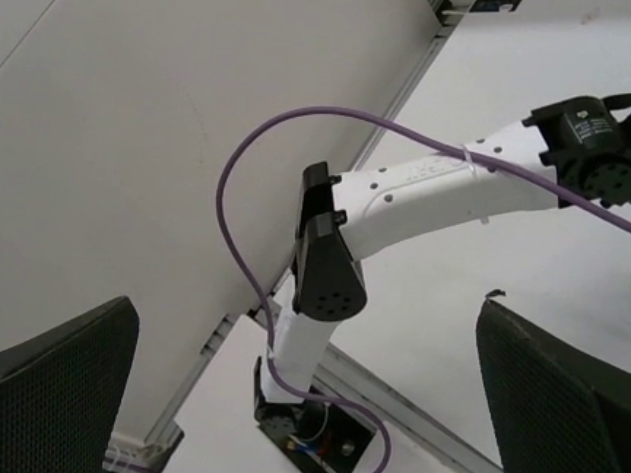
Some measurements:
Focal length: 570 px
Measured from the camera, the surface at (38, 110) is 796 millimetres away.
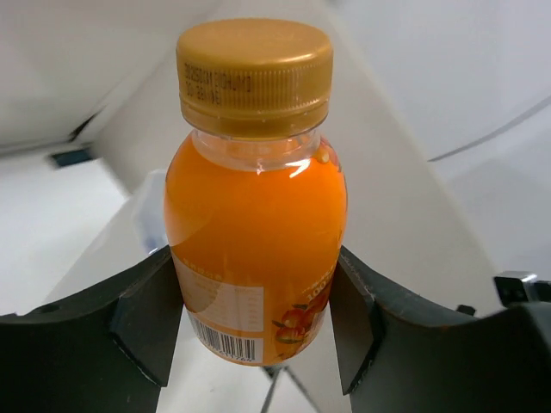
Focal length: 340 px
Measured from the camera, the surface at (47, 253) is 551 millimetres away.
